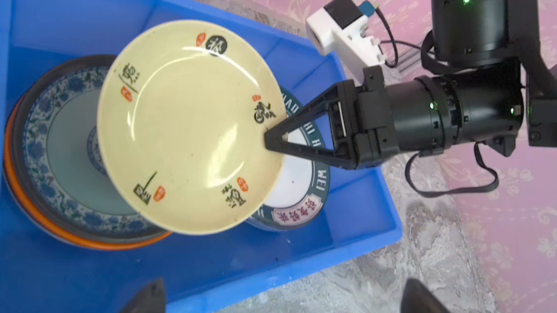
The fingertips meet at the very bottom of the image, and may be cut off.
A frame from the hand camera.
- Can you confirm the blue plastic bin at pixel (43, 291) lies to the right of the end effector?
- No.
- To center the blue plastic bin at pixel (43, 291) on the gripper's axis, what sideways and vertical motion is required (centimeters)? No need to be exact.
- It's 16 centimeters to the left and 11 centimeters down.
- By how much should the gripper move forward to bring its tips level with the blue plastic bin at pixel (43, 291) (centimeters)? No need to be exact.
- 9 centimeters more.
